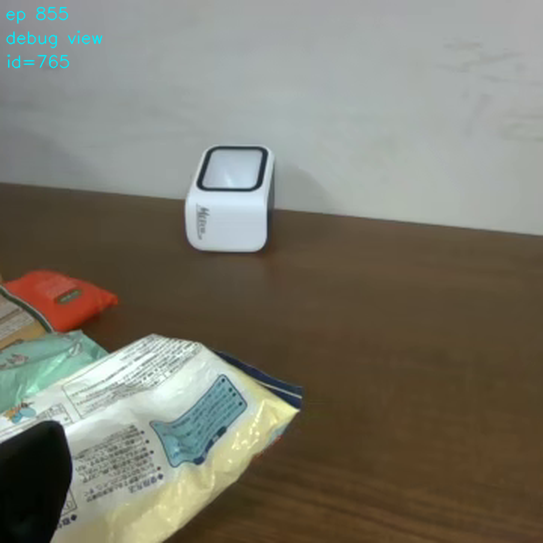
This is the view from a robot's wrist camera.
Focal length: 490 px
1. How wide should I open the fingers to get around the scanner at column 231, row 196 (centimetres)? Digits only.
9.4
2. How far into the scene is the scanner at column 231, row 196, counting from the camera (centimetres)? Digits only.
53.0
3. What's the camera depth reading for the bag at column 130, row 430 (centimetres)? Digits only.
26.9
